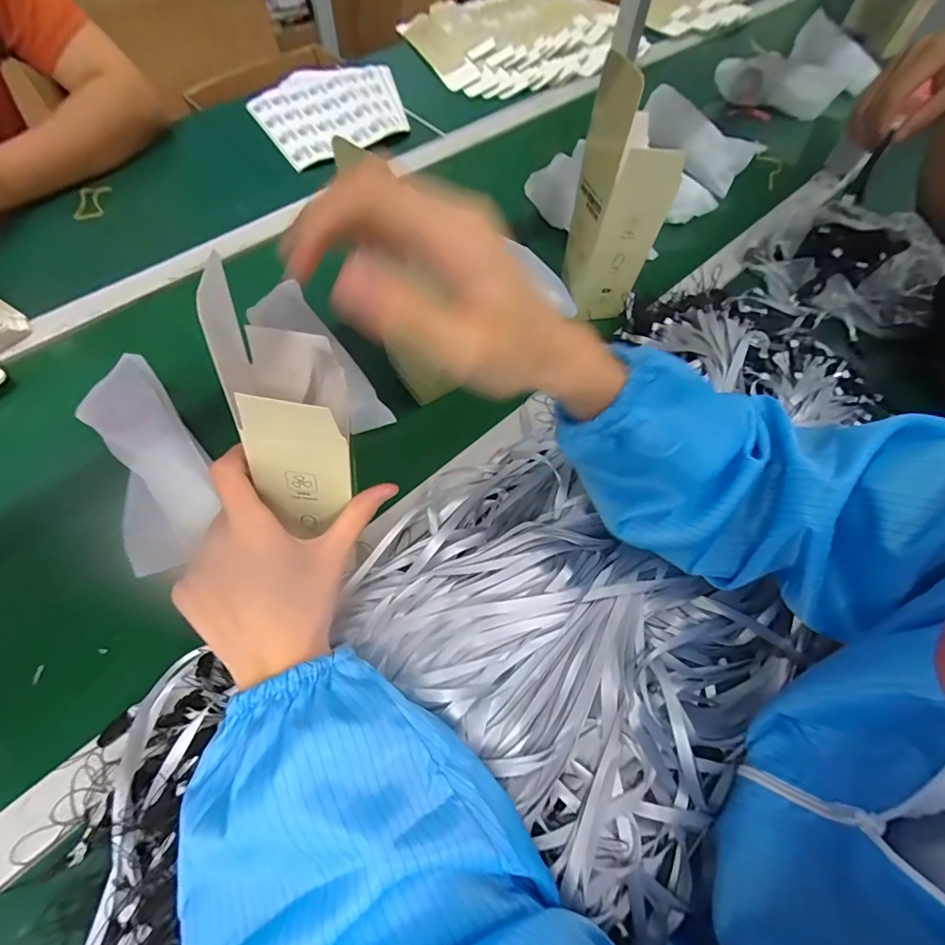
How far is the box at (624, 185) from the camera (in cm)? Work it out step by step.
Edges: (634, 62), (586, 321)
Physical span ~ 25.9 cm
Span in the image = sqrt((634 - 586)**2 + (321 - 62)**2) = 263 px
Focal length ~ 450 px
Depth = focal length * physical span / span in the image = 450 * 25.9 / 263 = 44.3 cm
